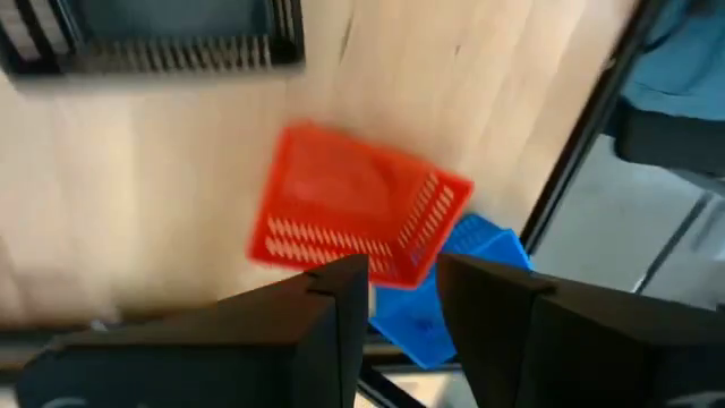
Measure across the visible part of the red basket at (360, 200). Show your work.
True size ≈ 15.6 cm
Edges: (266, 186), (445, 235)
Size in the image = sqrt((445 - 266)^2 + (235 - 186)^2) = 186 px
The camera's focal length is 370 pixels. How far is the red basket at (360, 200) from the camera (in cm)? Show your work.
Distance = focal length * true size / size in the image = 370 * 15.6 / 186 = 31.0 cm
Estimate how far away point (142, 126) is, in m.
0.264
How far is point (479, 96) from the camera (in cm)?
32.3
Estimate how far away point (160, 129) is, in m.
0.269
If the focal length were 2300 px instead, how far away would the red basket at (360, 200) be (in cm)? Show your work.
Distance = focal length * true size / size in the image = 2300 * 15.6 / 186 = 192.9 cm
